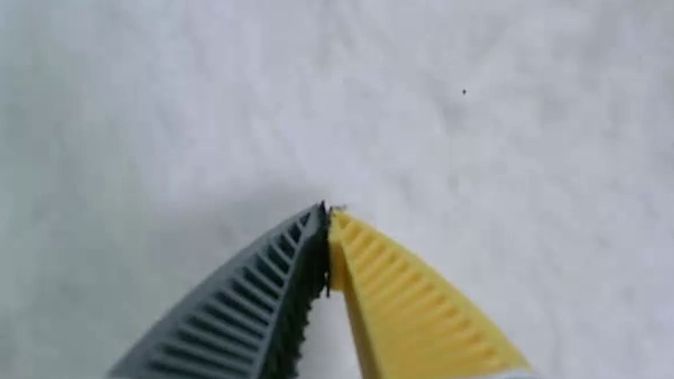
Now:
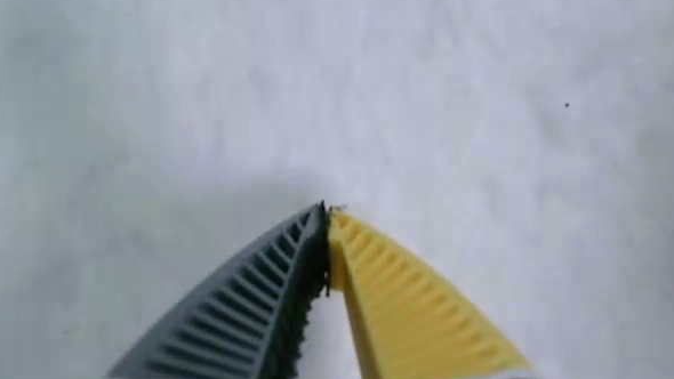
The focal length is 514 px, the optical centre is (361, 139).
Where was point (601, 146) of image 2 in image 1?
[504, 126]
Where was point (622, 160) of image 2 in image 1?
[525, 136]
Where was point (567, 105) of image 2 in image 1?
[465, 91]
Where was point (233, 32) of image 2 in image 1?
[131, 71]
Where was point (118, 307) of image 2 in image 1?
[56, 363]
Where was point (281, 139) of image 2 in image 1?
[193, 170]
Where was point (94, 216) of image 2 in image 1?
[20, 276]
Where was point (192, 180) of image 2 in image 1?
[111, 225]
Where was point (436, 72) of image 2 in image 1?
[336, 79]
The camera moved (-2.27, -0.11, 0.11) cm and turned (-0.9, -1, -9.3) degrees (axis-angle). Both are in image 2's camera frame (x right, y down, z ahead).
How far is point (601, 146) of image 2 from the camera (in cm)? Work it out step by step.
Match in image 1: (504, 126)
Lens distortion: small
Without the rotation = (504, 126) rotated by (0.9, 1, 9.3) degrees = (515, 142)
Parallax in x = 515 - 601 = -86 px
Pixels from centre = 515 - 361 = 154 px
Depth = (focal length * move right - pixels from centre * move ahead) / parallax = (514 * (-2.27) - 154 * 0.11) / (-86) = (-1166.78 - 16.94) / (-86) = -1183.72 / (-86) = 13.8 cm
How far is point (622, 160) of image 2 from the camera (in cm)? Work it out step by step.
Match in image 1: (525, 136)
Lens distortion: small
Without the rotation = (525, 136) rotated by (0.9, 1, 9.3) degrees = (534, 155)
Parallax in x = 534 - 622 = -88 px
Pixels from centre = 534 - 361 = 173 px
Depth = (focal length * move right - pixels from centre * move ahead) / parallax = (514 * (-2.27) - 173 * 0.11) / (-88) = (-1166.78 - 19.03) / (-88) = -1185.81 / (-88) = 13.5 cm
